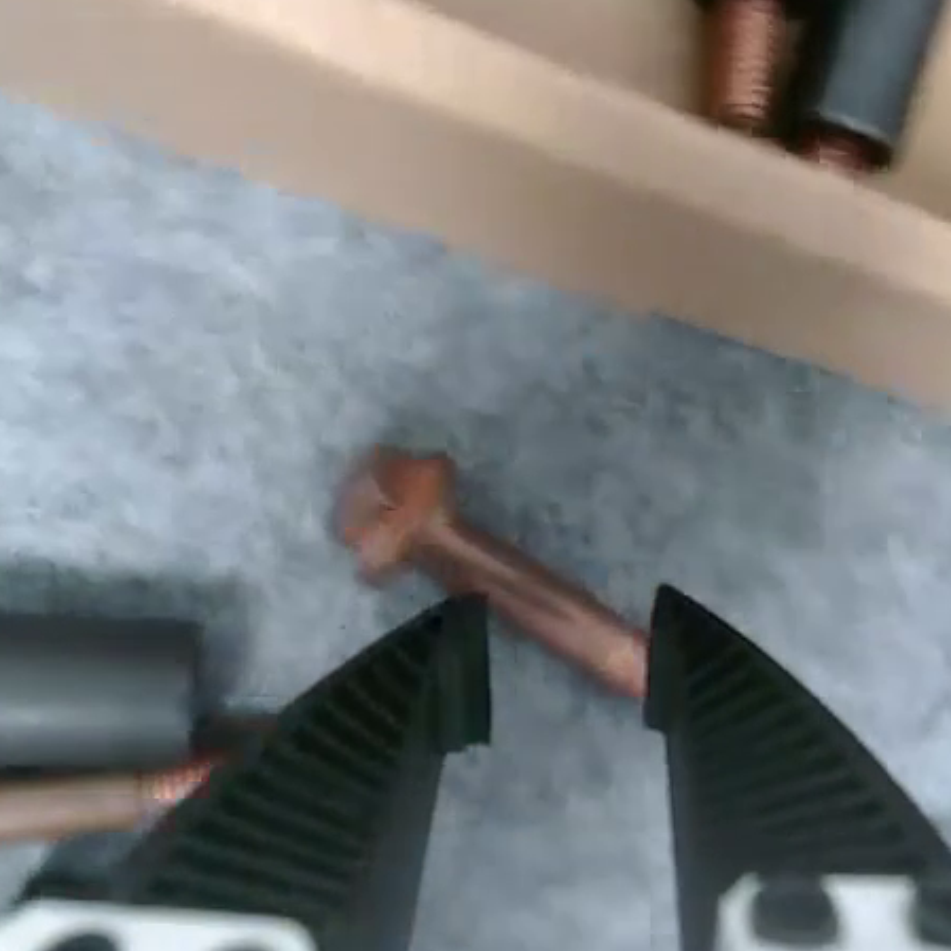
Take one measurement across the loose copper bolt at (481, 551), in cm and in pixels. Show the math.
Physical span: about 4.5 cm
Edges: (341, 487), (622, 616)
Span in the image = sqrt((622 - 341)^2 + (616 - 487)^2) = 309 px
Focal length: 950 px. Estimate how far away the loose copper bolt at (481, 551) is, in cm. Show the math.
Distance from the camera = focal length * physical span / span in the image = 950 * 4.5 / 309 = 13.8 cm
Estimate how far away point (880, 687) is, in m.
0.164
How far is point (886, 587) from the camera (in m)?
0.162
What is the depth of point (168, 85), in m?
0.087
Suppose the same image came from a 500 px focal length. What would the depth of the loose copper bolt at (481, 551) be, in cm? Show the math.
Distance from the camera = focal length * physical span / span in the image = 500 * 4.5 / 309 = 7.3 cm
